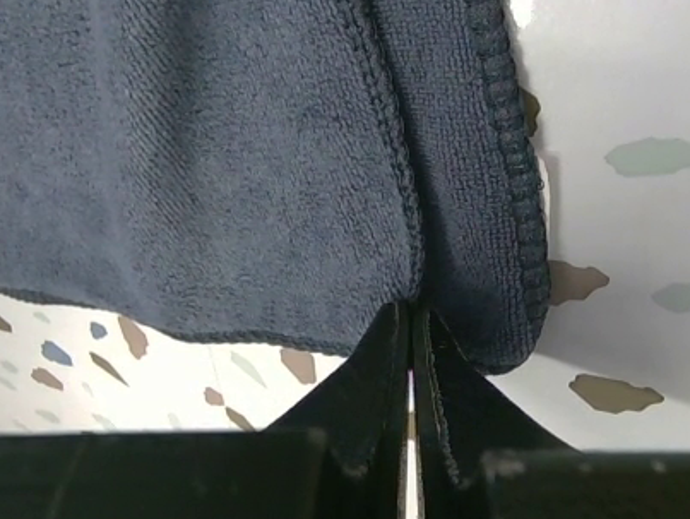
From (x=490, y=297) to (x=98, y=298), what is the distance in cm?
13.2

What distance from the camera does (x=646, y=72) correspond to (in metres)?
0.099

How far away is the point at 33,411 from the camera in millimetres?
328

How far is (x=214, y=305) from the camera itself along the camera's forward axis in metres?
0.182

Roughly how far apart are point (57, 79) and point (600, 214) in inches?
5.13

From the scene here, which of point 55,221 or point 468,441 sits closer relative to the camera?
point 468,441

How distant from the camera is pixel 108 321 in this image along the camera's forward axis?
23.8cm

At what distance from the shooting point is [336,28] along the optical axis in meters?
0.117

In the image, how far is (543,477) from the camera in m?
0.032

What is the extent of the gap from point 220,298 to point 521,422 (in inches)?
4.35

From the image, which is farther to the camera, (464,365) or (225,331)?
(225,331)

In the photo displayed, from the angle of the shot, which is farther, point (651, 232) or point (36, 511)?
point (651, 232)

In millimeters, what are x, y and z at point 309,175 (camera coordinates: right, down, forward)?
(-7, -17, 140)

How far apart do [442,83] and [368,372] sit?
0.166 ft

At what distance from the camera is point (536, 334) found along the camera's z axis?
136 millimetres

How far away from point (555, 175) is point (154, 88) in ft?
0.272

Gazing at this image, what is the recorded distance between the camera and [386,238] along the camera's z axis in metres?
0.137

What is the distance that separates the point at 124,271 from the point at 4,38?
0.212ft

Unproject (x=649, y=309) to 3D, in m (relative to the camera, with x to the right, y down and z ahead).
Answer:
(0.058, 0.010, 0.123)

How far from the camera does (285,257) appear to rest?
158 mm

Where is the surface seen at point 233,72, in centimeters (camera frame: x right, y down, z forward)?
(-2.2, -3.7, 13.5)

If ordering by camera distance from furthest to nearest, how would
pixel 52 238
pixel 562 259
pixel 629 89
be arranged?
1. pixel 52 238
2. pixel 562 259
3. pixel 629 89

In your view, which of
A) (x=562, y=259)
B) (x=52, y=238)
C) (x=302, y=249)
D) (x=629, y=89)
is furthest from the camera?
(x=52, y=238)
